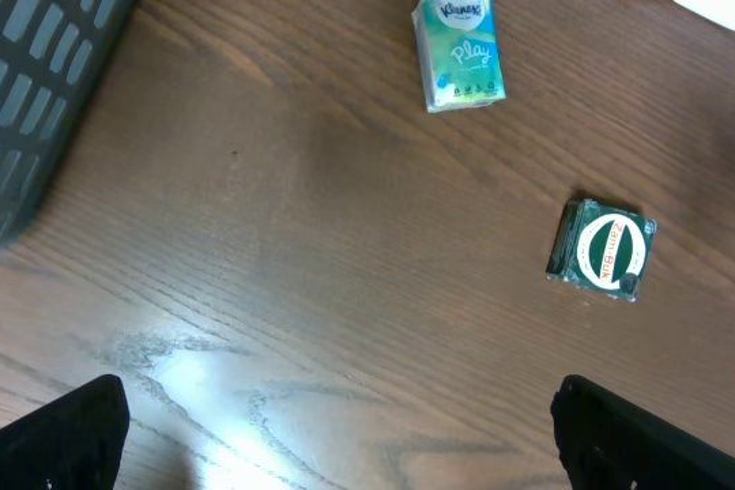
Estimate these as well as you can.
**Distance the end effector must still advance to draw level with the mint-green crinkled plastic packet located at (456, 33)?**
262 millimetres

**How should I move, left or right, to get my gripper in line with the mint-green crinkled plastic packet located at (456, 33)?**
right

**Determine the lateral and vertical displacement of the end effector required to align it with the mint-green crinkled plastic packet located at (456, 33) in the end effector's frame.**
right 81 millimetres, up 71 millimetres

